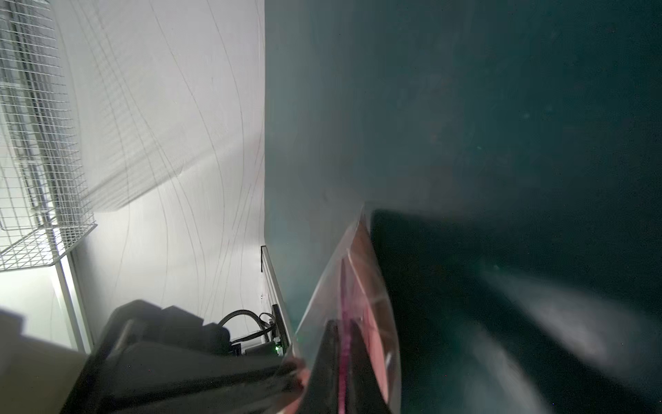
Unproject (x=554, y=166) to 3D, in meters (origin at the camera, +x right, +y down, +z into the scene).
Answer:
(0.065, -0.010, 0.069)

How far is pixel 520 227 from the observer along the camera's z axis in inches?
3.05

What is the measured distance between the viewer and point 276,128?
1.386 ft

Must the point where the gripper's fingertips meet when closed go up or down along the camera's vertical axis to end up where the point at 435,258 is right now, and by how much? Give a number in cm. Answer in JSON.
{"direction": "up", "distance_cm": 2.6}

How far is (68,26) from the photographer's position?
1.345ft

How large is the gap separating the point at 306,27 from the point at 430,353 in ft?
0.98

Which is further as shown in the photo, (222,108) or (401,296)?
(222,108)

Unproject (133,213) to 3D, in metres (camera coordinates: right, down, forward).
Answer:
(-0.472, 0.023, 0.544)

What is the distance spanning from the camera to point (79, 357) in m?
0.11

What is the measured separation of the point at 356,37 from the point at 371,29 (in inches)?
0.75

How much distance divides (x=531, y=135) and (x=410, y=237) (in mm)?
66

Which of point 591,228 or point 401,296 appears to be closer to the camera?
point 591,228

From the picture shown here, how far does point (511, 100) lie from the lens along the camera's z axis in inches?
3.09

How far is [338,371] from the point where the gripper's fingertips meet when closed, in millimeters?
23

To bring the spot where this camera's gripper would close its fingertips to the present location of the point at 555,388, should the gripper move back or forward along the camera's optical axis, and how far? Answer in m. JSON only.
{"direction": "back", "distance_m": 0.025}

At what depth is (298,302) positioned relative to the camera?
0.34 m

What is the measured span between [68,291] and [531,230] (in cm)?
83.9

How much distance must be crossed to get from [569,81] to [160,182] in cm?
67.4

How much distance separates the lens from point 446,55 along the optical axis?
3.94 inches

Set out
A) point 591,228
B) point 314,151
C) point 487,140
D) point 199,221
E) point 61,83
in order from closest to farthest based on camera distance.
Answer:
point 591,228, point 487,140, point 314,151, point 61,83, point 199,221

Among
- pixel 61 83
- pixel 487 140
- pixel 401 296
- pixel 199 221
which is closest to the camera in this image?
pixel 487 140

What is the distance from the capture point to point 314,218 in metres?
0.25

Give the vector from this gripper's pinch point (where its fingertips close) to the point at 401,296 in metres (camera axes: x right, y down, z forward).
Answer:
(0.037, -0.002, 0.036)

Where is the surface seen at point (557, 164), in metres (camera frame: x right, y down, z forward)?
(0.066, -0.011, 0.068)

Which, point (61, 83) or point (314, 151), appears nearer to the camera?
point (314, 151)

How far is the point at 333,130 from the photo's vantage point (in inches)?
8.00

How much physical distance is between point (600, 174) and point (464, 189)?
3.8cm
